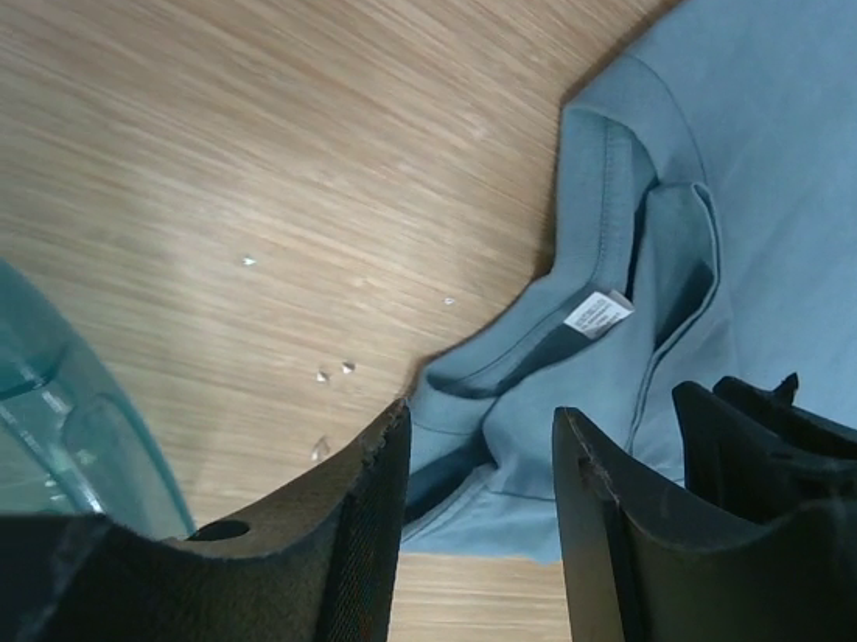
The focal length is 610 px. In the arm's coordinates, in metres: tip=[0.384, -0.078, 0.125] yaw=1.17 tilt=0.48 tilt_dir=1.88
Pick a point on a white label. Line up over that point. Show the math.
White label: pixel (602, 310)
Spot straight below the gripper: (379, 242)
Offset right in the picture ≈ 0.086 m
Offset up in the picture ≈ -0.034 m
Picture right, in the arm's axes = (cos(yaw), sin(yaw)) = (cos(1.17), sin(1.17)) = (0.390, 0.921)
Picture up, in the arm's axes = (-sin(yaw), cos(yaw)) = (-0.921, 0.390)
Move = offset right · picture right + offset up · picture up = 0.086 · (0.390, 0.921) + (-0.034) · (-0.921, 0.390) = (0.065, 0.066) m
New position = tip + move = (0.384, -0.078) + (0.065, 0.066) = (0.449, -0.012) m
Length of the move = √(0.065² + 0.066²) = 0.093 m
Lined up before moving (within 0.02 m)? 0.093 ≥ 0.02, so no
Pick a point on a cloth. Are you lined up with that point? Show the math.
Cloth: pixel (775, 173)
Spot straight below the gripper: (379, 242)
Offset right in the picture ≈ 0.189 m
Offset up in the picture ≈ 0.008 m
Picture right, in the arm's axes = (cos(yaw), sin(yaw)) = (cos(1.17), sin(1.17)) = (0.390, 0.921)
Picture up, in the arm's axes = (-sin(yaw), cos(yaw)) = (-0.921, 0.390)
Move = offset right · picture right + offset up · picture up = 0.189 · (0.390, 0.921) + 0.008 · (-0.921, 0.390) = (0.066, 0.177) m
New position = tip + move = (0.384, -0.078) + (0.066, 0.177) = (0.450, 0.099) m
Length of the move = √(0.066² + 0.177²) = 0.189 m
Lined up (within 0.02 m)? 0.189 ≥ 0.02, so no
